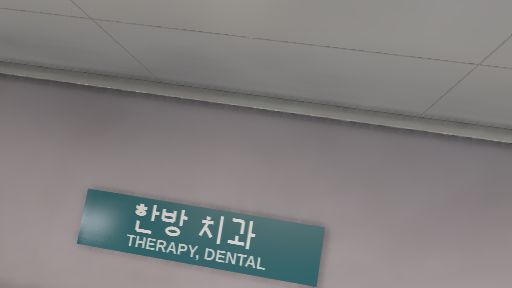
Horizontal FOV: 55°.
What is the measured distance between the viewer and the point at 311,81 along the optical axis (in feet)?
3.096

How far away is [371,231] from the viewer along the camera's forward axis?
1077mm

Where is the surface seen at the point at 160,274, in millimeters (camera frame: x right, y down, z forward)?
(-218, 297, 1113)

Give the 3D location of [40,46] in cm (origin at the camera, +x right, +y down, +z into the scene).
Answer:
(-44.7, -20.2, 101.2)

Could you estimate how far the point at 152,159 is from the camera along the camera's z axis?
3.784 ft

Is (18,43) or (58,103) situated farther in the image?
(58,103)

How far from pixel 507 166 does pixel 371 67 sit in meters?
0.480

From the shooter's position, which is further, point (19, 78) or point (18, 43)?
point (19, 78)

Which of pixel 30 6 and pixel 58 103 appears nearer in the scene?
pixel 30 6

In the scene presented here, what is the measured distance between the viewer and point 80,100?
1194 millimetres

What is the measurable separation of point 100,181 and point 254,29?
2.068 ft

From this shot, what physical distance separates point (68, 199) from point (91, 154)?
11.9 centimetres

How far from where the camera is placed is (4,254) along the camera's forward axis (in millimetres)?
1158

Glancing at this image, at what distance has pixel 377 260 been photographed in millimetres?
1067

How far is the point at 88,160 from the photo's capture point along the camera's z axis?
1170 mm

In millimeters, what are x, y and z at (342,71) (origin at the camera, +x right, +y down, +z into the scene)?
(150, -126, 848)

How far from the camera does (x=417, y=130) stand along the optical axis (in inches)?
42.94

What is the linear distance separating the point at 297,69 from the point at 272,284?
1.613ft

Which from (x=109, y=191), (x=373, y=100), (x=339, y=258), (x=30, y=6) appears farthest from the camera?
(x=109, y=191)

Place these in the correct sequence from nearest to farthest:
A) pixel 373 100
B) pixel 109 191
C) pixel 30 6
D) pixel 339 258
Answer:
pixel 30 6 → pixel 373 100 → pixel 339 258 → pixel 109 191

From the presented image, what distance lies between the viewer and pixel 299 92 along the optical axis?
1.045 m

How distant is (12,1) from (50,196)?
54.3 centimetres

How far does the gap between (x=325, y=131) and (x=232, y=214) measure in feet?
0.934
